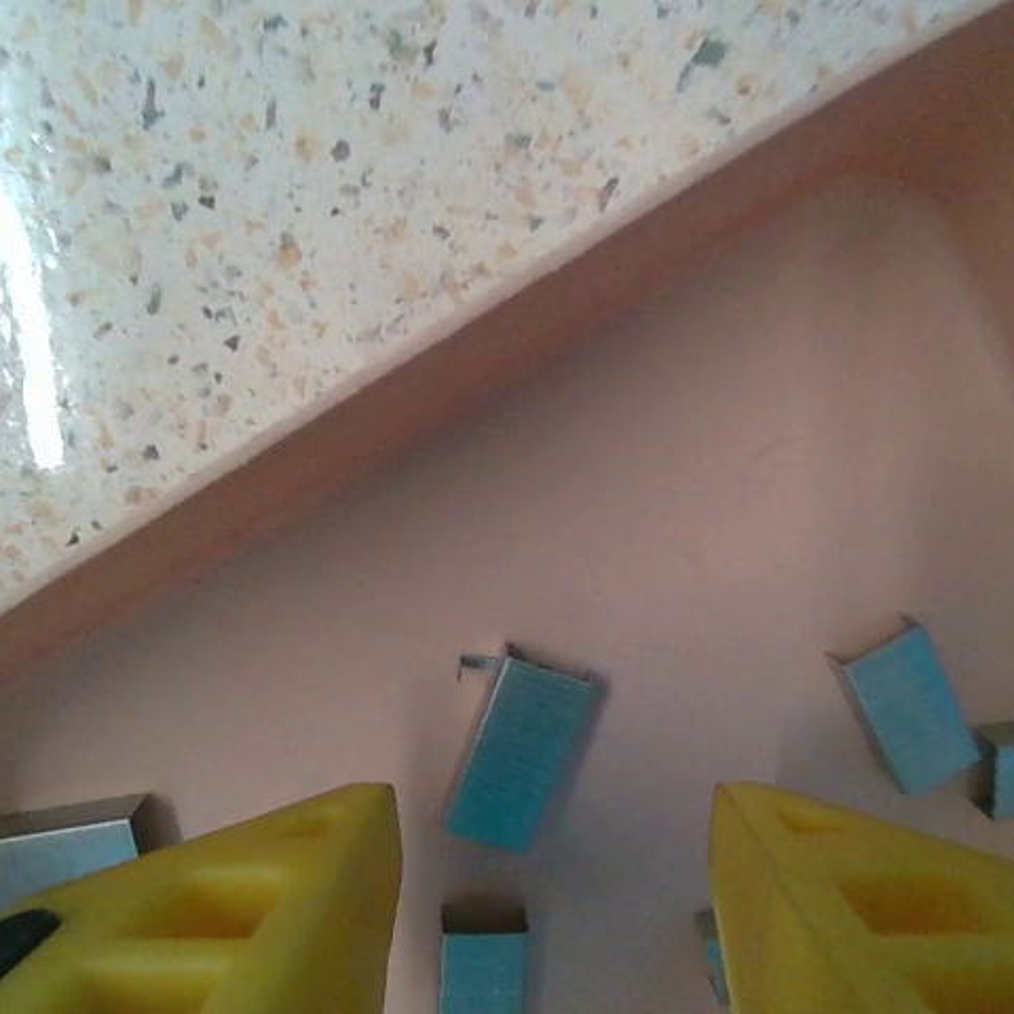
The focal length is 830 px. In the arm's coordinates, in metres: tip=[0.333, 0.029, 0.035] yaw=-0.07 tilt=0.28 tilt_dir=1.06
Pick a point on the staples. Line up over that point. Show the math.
Staples: at (522, 750)
Spot straight below the gripper: (535, 740)
Offset right in the image ≈ -0.002 m
Offset up in the image ≈ -0.002 m
Image right, in the arm's axes = (cos(yaw), sin(yaw)) = (cos(-0.07), sin(-0.07)) = (0.998, -0.070)
Image up, in the arm's axes = (-sin(yaw), cos(yaw)) = (0.070, 0.998)
Move = offset right * image right + offset up * image up = -0.002 * (0.998, -0.070) + (-0.002) * (0.070, 0.998) = (-0.002, -0.002) m
Goal = tip + move = (0.333, 0.029) + (-0.002, -0.002) = (0.331, 0.027) m
Length of the move = sqrt((-0.002)^2 + (-0.002)^2) = 0.003 m
Already lined up (within 0.02 m)? 0.003 < 0.02, so yes
